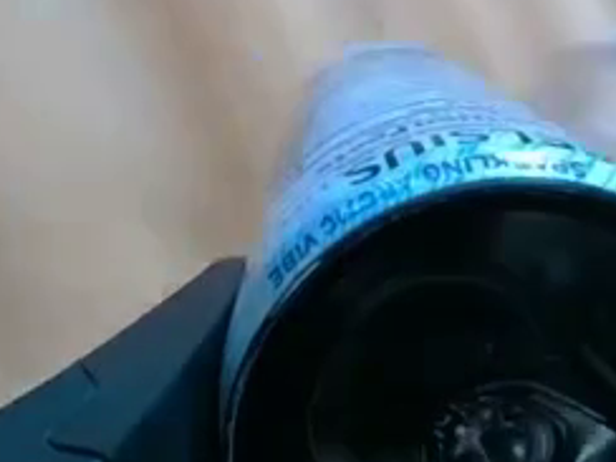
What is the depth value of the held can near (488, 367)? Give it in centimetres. About 7.9 cm.
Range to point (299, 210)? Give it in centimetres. About 9.0 cm.
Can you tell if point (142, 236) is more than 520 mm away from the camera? No.
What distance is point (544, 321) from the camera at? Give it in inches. About 3.1 in.
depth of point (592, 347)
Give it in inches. About 3.1 in.
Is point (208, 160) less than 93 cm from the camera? Yes.
